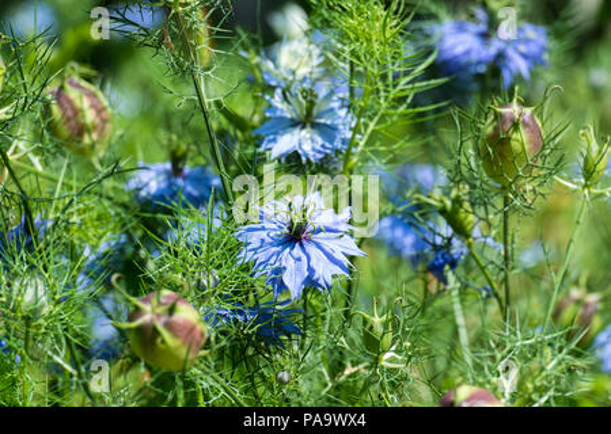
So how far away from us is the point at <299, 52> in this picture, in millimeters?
464 mm
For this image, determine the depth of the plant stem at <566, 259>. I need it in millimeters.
386 mm
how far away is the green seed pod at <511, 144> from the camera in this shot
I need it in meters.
0.380 m
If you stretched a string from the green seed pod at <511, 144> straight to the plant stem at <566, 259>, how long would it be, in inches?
1.7 in
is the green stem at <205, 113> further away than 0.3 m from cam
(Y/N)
Y
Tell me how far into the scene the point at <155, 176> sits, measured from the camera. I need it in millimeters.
456 mm
